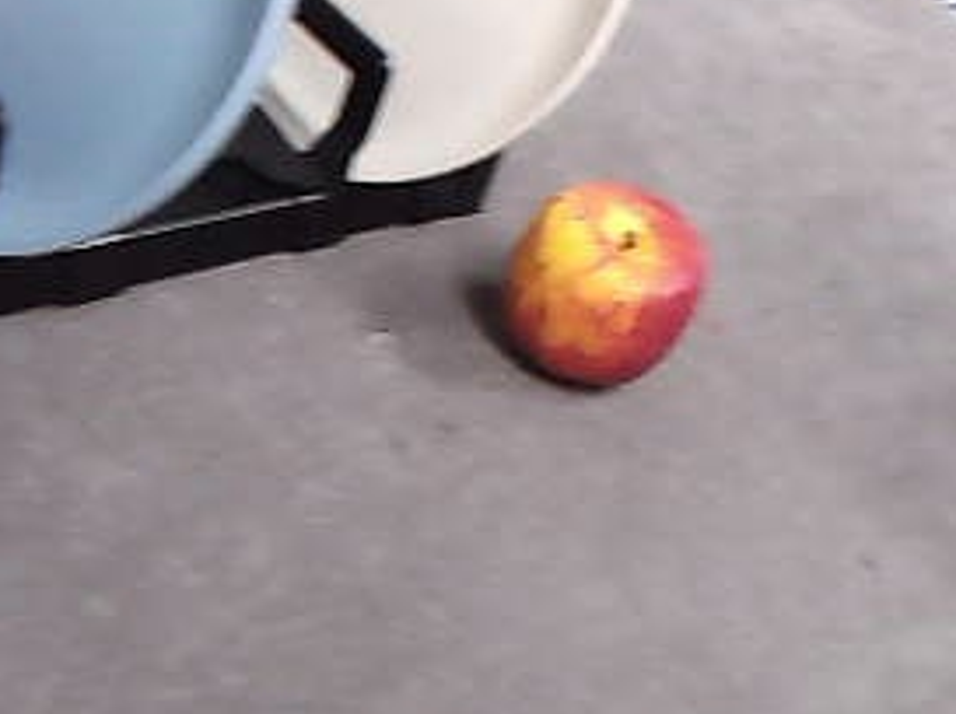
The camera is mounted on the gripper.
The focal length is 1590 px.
What's the z-distance of the apple from the camera? Give it in cm. Just the number. -> 56.3
Is the width of the apple above 4cm? -> Yes.
